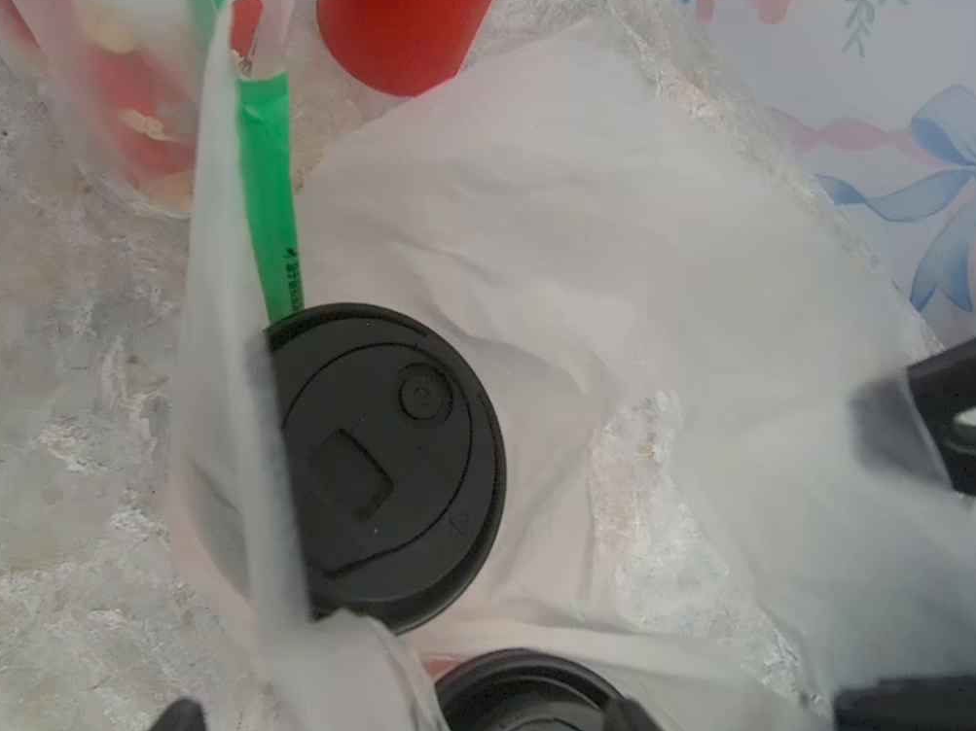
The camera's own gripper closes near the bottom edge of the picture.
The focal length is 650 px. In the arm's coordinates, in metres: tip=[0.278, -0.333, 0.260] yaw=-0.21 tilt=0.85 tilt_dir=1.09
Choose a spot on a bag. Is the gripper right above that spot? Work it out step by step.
Bag: pixel (678, 568)
Spot straight below the gripper: (270, 641)
Offset right in the picture: about 0.239 m
Offset up in the picture: about 0.035 m
Picture right, in the arm's axes = (cos(yaw), sin(yaw)) = (cos(-0.21), sin(-0.21)) = (0.978, -0.208)
Picture up, in the arm's axes = (-sin(yaw), cos(yaw)) = (0.208, 0.978)
Move = offset right * picture right + offset up * picture up = 0.239 * (0.978, -0.208) + 0.035 * (0.208, 0.978) = (0.241, -0.015) m
Target = tip + move = (0.278, -0.333) + (0.241, -0.015) = (0.519, -0.348) m
Distance to move = sqrt(0.241^2 + (-0.015)^2) = 0.241 m
Lined up (within 0.02 m)? 0.241 >= 0.02, so no
